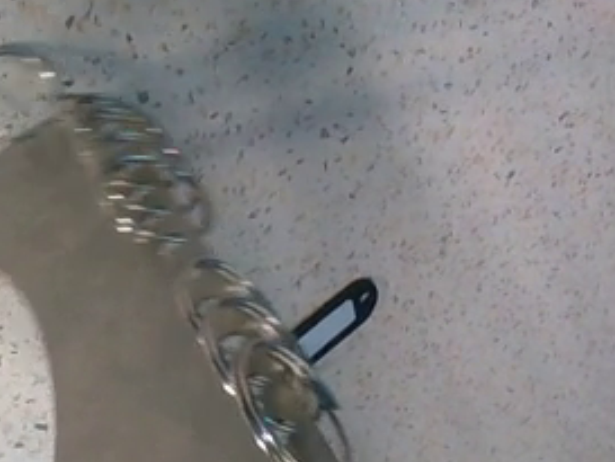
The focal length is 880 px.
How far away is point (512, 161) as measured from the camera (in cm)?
36.3

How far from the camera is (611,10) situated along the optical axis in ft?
1.164

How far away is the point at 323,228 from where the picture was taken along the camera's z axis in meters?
0.310

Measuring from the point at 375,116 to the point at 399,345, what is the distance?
119 millimetres

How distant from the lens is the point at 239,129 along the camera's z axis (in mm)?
265

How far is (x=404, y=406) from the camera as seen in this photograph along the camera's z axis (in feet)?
1.338

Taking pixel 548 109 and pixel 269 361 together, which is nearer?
pixel 269 361

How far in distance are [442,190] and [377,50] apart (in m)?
0.077

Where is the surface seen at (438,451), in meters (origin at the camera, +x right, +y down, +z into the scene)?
(0.067, 0.114, 0.452)

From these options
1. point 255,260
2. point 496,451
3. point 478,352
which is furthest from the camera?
point 496,451

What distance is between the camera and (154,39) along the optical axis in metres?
0.232

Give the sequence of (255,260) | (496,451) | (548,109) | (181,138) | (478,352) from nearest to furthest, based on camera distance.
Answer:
(181,138) < (255,260) < (548,109) < (478,352) < (496,451)

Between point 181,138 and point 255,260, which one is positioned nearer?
point 181,138

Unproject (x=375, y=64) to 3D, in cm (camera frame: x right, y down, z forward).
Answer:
(2.1, -5.2, 28.8)

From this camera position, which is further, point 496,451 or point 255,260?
point 496,451

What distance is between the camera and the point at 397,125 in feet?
1.013

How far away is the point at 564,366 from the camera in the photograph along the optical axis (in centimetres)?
49.5

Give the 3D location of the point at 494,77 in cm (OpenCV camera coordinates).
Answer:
(6.6, -5.4, 33.0)

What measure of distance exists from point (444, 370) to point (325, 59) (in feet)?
0.633

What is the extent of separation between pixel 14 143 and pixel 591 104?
0.251 metres

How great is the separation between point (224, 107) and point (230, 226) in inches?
1.66

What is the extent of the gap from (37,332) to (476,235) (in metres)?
0.195

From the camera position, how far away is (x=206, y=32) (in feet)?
0.792
